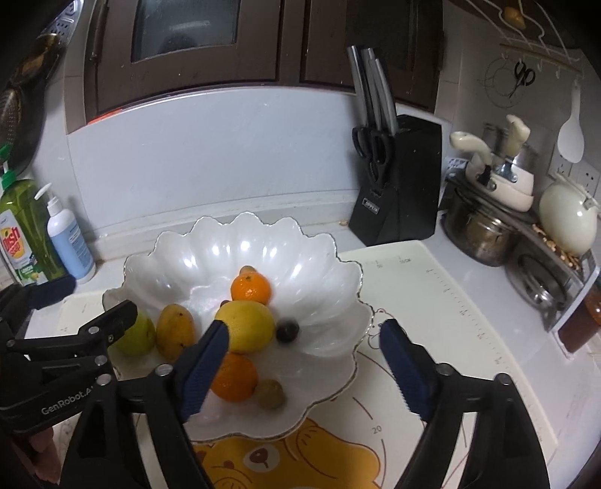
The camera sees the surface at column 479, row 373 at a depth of 8 in.
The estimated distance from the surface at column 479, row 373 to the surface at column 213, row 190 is 19 in.
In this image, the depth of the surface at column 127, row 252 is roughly 13 in.
